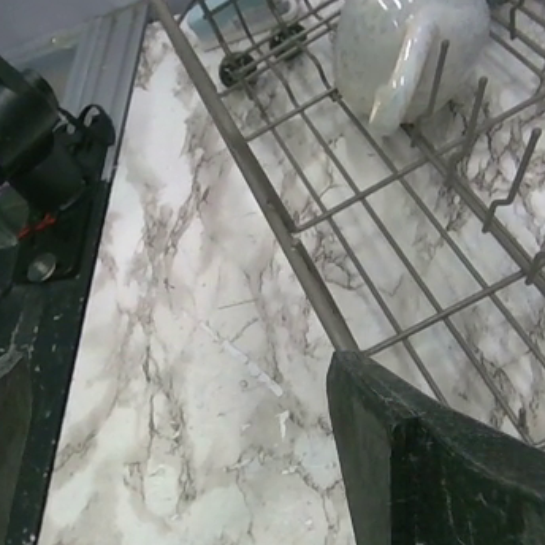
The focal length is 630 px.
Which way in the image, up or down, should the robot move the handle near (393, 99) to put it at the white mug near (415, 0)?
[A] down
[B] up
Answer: [B] up
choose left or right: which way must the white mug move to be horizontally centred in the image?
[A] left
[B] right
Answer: [A] left
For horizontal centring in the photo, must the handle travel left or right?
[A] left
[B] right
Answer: [A] left
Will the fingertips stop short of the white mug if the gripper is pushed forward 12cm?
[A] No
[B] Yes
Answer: [B] Yes
